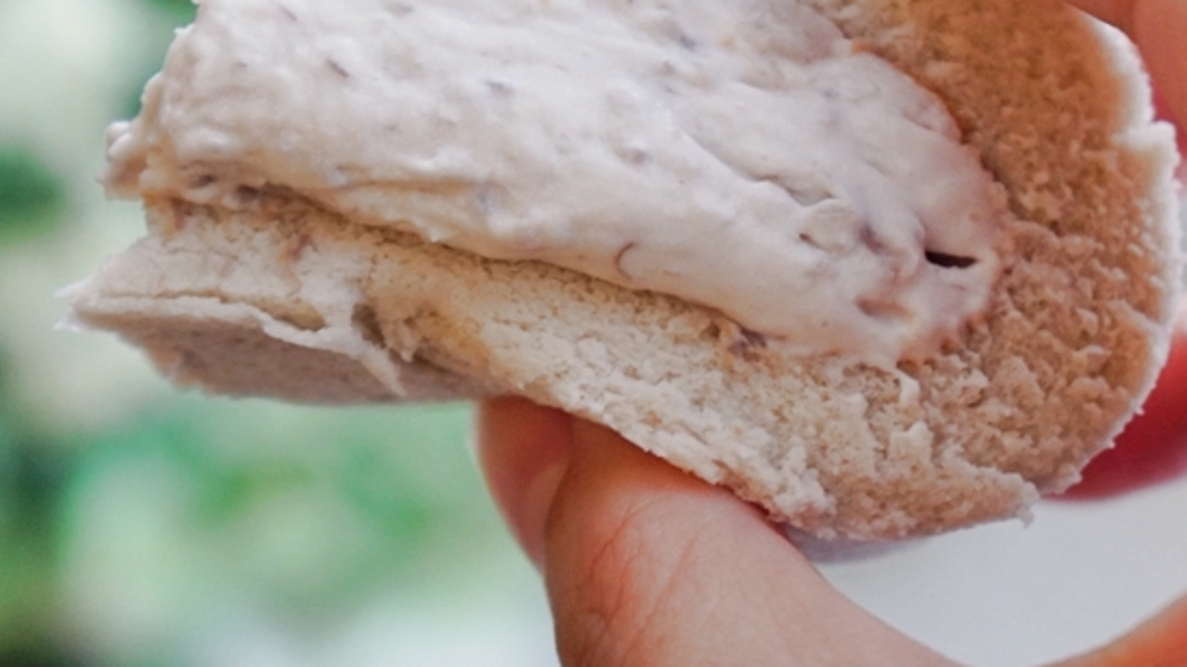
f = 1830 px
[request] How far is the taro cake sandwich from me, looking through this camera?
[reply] roughly 126 mm
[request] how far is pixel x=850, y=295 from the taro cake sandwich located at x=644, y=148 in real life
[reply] roughly 17 mm
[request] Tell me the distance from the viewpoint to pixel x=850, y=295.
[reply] roughly 126 mm
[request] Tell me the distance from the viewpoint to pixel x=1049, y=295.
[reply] roughly 131 mm
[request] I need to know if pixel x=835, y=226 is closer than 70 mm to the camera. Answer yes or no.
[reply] no
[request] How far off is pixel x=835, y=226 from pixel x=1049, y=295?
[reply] roughly 17 mm
